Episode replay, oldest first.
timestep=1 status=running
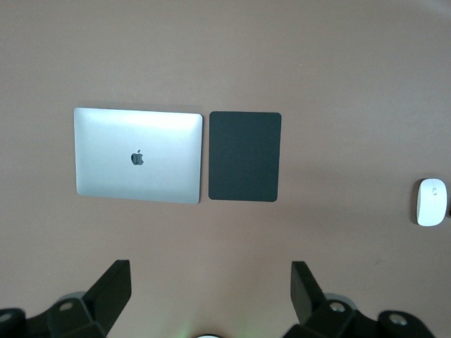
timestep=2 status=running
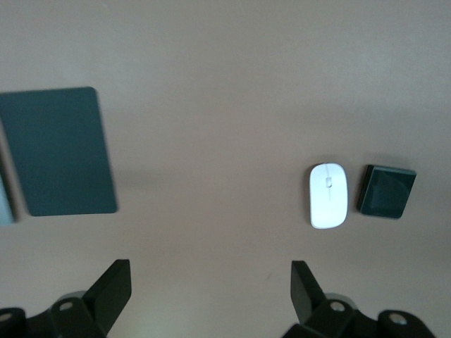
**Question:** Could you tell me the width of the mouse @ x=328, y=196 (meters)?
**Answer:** 0.06

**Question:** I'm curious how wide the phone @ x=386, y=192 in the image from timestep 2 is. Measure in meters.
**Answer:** 0.08

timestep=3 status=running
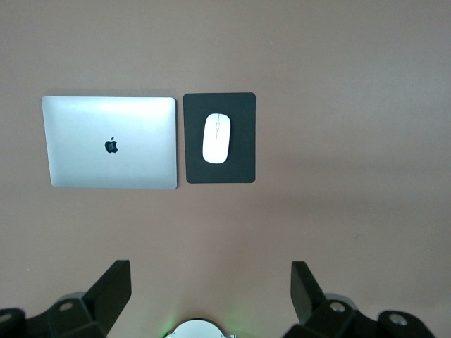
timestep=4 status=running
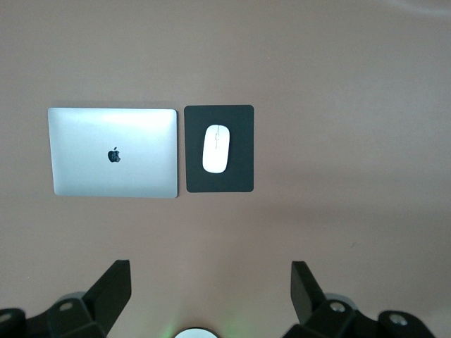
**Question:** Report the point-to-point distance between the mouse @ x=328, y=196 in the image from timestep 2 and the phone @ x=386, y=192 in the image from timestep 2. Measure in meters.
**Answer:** 0.10

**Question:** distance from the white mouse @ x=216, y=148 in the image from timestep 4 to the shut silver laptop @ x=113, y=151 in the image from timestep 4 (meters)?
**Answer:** 0.25

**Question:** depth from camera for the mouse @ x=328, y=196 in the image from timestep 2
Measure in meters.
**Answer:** 0.43

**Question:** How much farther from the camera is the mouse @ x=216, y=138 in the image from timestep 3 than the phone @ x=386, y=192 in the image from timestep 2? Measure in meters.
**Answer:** 0.18

